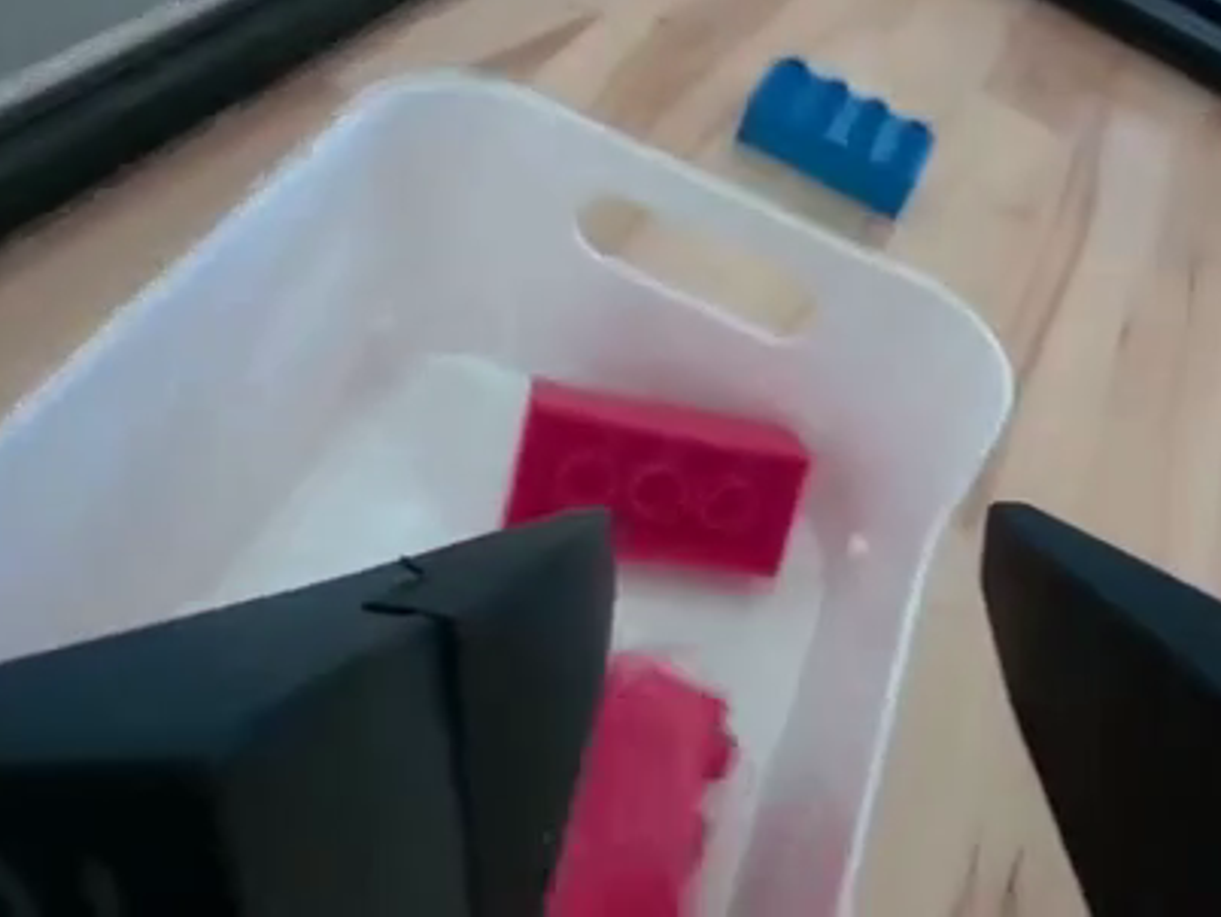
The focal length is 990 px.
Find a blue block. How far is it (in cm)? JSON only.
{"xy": [839, 138], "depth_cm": 34.4}
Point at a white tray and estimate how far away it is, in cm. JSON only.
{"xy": [946, 371], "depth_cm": 20.6}
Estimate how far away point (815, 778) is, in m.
0.207
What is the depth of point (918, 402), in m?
0.211
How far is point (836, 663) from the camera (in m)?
0.220
